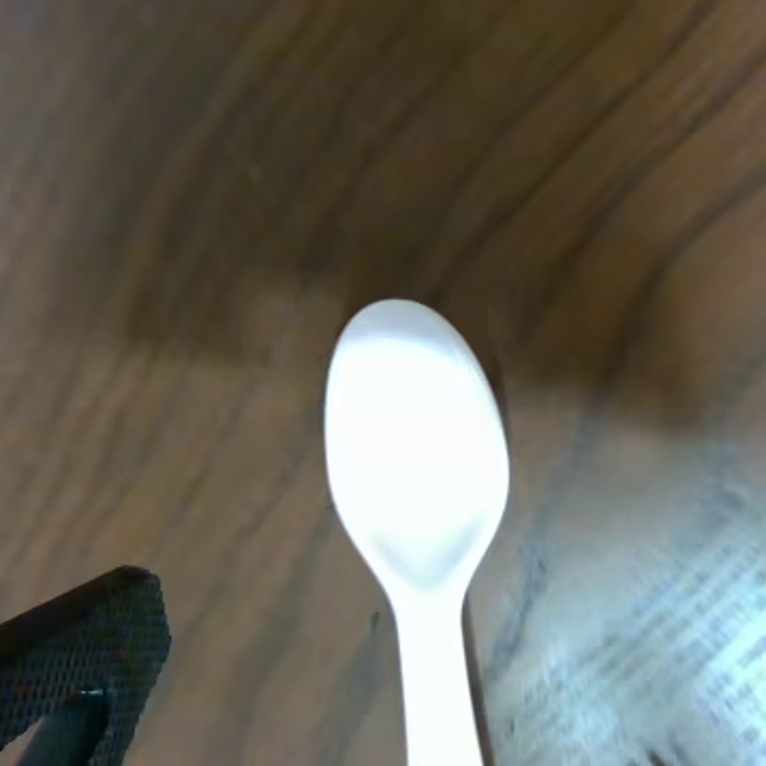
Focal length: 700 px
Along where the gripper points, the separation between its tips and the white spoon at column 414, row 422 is 0.04 metres.
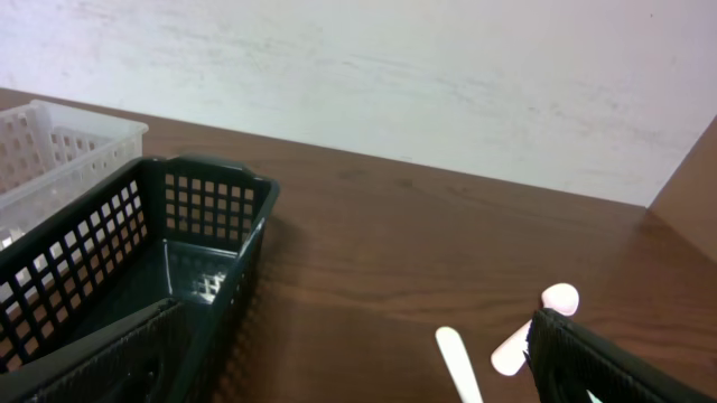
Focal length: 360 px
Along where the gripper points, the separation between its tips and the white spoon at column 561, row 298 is 0.23 metres.
